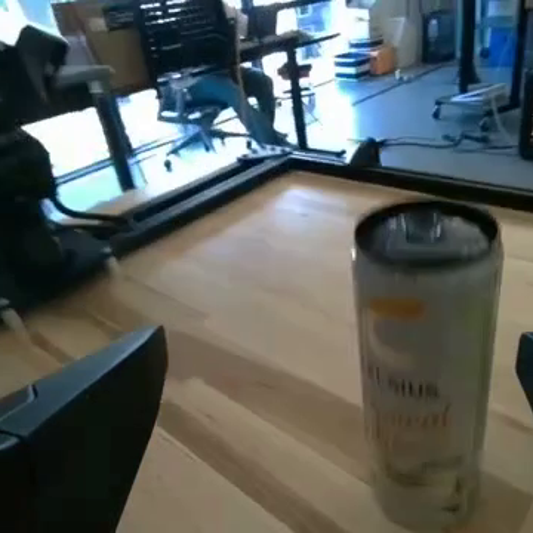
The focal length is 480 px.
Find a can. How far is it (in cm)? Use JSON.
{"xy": [428, 250], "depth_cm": 17.0}
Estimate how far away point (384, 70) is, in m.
5.105
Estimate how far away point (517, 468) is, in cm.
26.3
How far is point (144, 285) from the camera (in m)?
0.486
